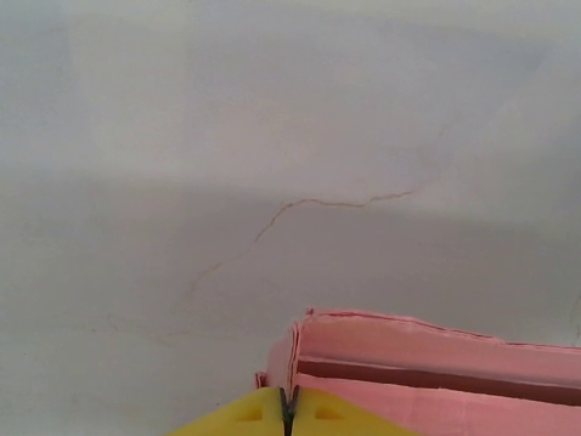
Q1. Estimate the camera's range to the spot at pixel <461, 101>. Reply in plain English.
A1. The estimated depth of the spot at pixel <461, 101> from the camera is 29.6 centimetres.

Q2. Quick one: the spot at pixel <206, 276> or the spot at pixel <292, 174>, which is farther out from the camera? Reply in plain English.
A2. Between the spot at pixel <292, 174> and the spot at pixel <206, 276>, the one lying at greater depth is the spot at pixel <292, 174>.

Q3. Need depth of the spot at pixel <39, 321> from the camera. Reply in plain English.
A3. Seen from the camera, the spot at pixel <39, 321> lies at a depth of 18.6 centimetres.

Q4. Would the spot at pixel <73, 166> be farther from the viewpoint than the spot at pixel <580, 55>? True or false?
A4. false

Q5. the depth at the spot at pixel <562, 250>? Reply in plain English.
A5. The distance from the camera to the spot at pixel <562, 250> is 26.0 centimetres.

